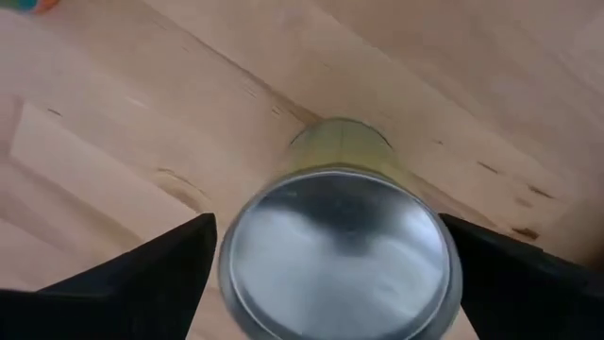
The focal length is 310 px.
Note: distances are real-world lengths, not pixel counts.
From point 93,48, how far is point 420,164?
7.77 inches

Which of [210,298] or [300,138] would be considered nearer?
[300,138]

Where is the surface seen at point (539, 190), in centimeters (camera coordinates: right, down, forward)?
(13.2, 1.0, 16.9)

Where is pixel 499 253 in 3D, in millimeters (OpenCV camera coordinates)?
(50, 21, 77)

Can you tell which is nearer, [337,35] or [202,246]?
[202,246]

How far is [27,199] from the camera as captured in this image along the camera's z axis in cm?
21.1

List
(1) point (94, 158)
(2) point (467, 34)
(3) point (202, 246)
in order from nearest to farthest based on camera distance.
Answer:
1. (3) point (202, 246)
2. (2) point (467, 34)
3. (1) point (94, 158)

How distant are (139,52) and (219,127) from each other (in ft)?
0.20

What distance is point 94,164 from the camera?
197mm

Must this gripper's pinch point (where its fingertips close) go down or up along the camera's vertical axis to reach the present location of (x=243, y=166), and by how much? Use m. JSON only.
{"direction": "up", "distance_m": 0.021}

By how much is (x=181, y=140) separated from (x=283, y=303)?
131mm

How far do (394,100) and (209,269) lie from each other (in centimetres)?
12.4

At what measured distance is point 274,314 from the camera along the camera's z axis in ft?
0.29

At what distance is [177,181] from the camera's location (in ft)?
0.64

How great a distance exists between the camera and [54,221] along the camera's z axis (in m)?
0.21

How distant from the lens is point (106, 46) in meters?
0.17

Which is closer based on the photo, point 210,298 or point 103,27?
point 103,27

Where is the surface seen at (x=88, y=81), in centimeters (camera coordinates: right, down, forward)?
(-12.6, -5.3, 18.1)

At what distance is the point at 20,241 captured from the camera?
22.3cm

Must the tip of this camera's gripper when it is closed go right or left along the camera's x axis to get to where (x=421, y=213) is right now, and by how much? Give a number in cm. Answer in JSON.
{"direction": "right", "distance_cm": 2.2}

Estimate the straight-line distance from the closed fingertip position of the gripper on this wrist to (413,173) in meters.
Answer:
0.09

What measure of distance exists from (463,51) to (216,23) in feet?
0.42

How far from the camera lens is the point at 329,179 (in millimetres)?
83

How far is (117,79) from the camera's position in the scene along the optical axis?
7.03 inches

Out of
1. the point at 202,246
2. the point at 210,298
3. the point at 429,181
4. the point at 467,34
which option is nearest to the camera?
the point at 202,246

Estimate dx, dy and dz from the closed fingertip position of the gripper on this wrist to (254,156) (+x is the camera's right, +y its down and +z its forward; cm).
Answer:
(-3.8, -2.8, 7.3)

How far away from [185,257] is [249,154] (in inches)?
4.14
